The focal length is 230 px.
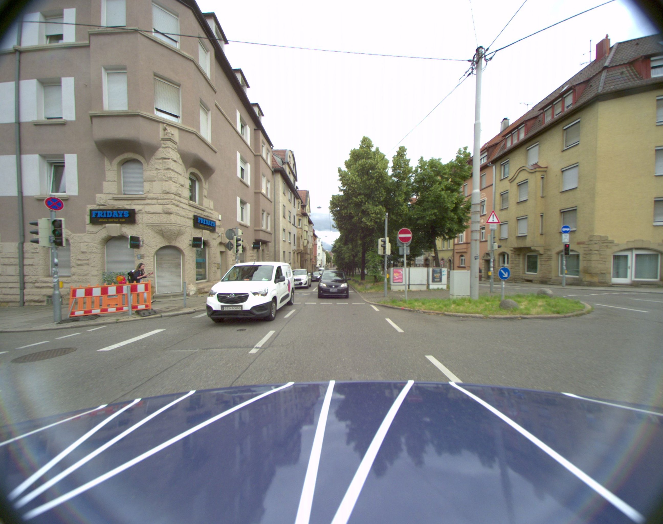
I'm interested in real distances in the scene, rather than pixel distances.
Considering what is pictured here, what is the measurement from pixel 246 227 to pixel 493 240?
26.2 m

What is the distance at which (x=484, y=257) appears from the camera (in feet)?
91.7

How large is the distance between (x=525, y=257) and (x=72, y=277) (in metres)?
32.2

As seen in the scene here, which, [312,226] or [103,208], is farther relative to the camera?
[312,226]

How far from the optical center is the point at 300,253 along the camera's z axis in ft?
154

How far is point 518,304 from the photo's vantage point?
8701 millimetres

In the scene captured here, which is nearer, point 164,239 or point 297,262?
point 164,239

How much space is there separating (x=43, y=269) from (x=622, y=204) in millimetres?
32888

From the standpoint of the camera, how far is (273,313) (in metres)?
6.86

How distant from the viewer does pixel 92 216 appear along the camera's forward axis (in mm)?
9875

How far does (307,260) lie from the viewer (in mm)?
56966

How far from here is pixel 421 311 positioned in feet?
26.7

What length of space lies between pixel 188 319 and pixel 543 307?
12693 mm

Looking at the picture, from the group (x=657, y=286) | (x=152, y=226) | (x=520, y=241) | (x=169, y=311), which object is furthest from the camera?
(x=520, y=241)

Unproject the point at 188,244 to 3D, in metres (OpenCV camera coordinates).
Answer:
(-6.84, -0.97, 11.06)

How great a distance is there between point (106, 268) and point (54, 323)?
3583 mm

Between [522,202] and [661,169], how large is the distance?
24.4ft

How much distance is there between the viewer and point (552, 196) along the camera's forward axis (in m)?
19.2

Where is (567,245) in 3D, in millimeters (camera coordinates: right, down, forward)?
(18223, -1506, 18040)

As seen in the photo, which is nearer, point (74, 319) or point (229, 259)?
point (74, 319)

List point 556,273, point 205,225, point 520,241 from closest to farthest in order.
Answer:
point 205,225 < point 556,273 < point 520,241

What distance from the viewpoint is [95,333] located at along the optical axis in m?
6.75

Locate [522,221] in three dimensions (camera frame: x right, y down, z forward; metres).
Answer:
(17.68, -4.02, 21.68)
